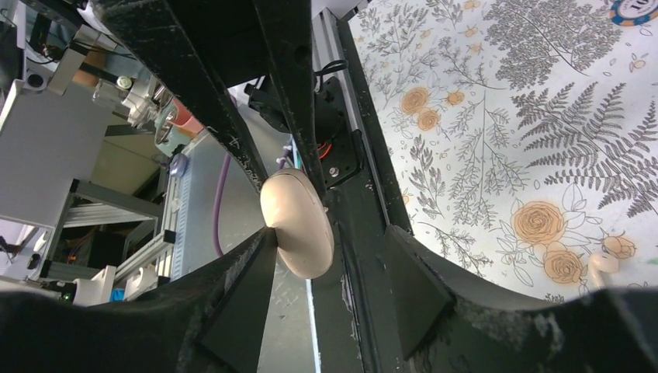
**Question:** Which way to the poker chip from the tool tip, left or right? Tell me briefly.
**Answer:** Going by the photo, right.

**Question:** The poker chip: still ahead of the fingertips after they advance 10 centimeters in the direction they face? Answer yes or no.
**Answer:** Yes

